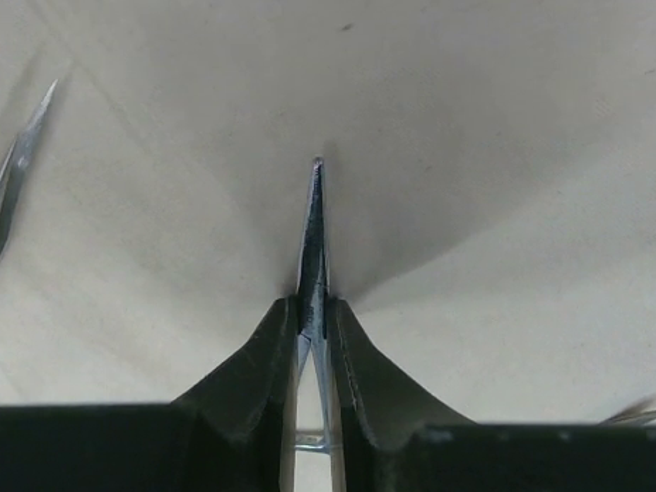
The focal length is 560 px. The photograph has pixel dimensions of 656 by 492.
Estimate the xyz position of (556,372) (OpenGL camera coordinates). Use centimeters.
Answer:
(6.9, -3.8, -16.9)

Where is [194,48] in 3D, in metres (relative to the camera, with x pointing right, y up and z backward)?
(-0.024, 0.035, -0.099)

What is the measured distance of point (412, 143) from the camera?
0.11m

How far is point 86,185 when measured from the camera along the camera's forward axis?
12.2cm

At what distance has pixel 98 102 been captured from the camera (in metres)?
0.11

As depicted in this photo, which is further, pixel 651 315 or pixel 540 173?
pixel 651 315

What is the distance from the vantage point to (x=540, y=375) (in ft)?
0.56

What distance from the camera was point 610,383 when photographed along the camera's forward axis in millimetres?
173

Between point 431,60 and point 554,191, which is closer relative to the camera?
point 431,60

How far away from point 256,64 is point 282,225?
40mm

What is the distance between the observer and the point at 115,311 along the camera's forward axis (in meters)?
0.15

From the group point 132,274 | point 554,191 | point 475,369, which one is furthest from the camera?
point 475,369

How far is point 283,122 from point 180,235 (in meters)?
0.04

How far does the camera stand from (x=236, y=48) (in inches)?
3.90

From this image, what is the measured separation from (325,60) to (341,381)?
5.6cm

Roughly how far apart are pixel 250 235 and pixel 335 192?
24 mm

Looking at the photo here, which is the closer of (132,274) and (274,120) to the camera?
(274,120)

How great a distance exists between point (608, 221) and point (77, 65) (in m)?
0.12

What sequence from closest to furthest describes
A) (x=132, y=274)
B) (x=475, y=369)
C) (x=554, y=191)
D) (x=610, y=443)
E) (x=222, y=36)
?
(x=610, y=443) < (x=222, y=36) < (x=554, y=191) < (x=132, y=274) < (x=475, y=369)

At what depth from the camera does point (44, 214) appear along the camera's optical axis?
5.07 inches

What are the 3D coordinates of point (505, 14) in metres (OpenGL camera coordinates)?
(0.030, 0.039, -0.094)

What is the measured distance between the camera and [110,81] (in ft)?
0.34
